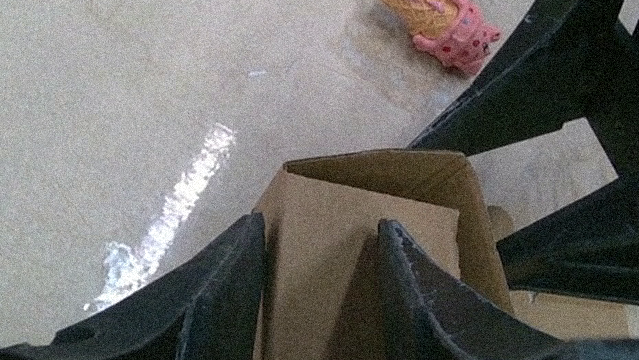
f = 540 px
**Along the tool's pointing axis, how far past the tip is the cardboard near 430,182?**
2.6 centimeters

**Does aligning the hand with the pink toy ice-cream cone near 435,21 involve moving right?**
Yep

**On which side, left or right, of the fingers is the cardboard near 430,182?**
Right

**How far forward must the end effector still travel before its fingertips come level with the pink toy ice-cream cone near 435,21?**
16.3 centimeters

